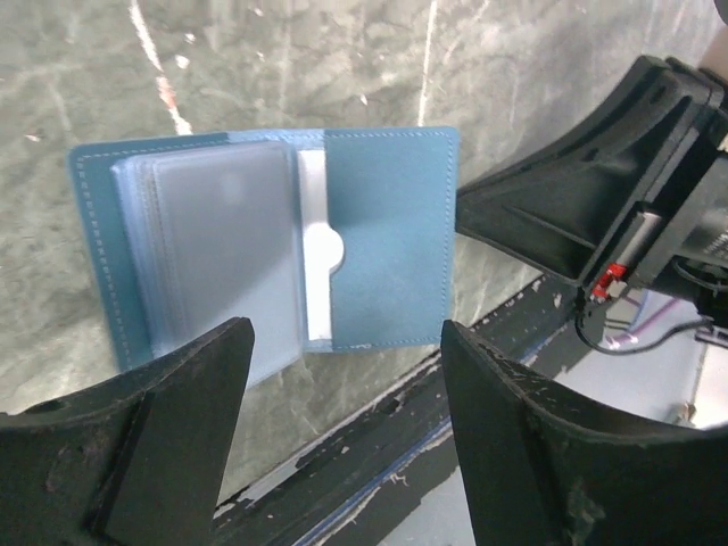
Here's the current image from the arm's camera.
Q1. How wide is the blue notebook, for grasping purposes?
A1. 0.101 m

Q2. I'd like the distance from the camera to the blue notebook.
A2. 0.197 m

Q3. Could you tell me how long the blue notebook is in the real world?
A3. 0.145 m

